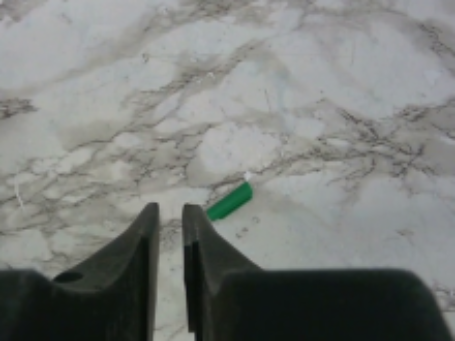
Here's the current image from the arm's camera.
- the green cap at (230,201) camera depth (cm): 27.6
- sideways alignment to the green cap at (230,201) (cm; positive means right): 4.2
